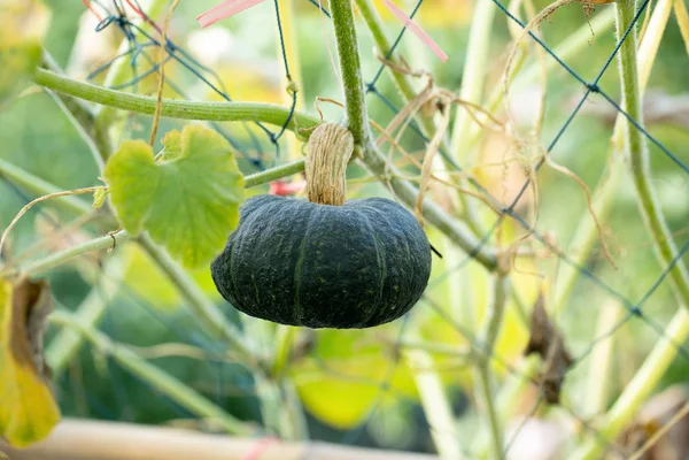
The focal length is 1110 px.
The dried pumpkin stem @ (328,163) closer than 43 centimetres to the lens? Return a boolean. False
Please tell me the depth of point (317,268) as seen from the camera. Measure in cm. 80.3 centimetres
Verify: point (351,277) has smaller depth from the camera than point (31,51). Return a boolean. False
Of the two, the green leaf @ (179,193) and point (25,388), which is closest to the camera? The green leaf @ (179,193)
Is distance camera to the dark green pumpkin @ (324,262) smaller than 40 centimetres? Return a boolean. False
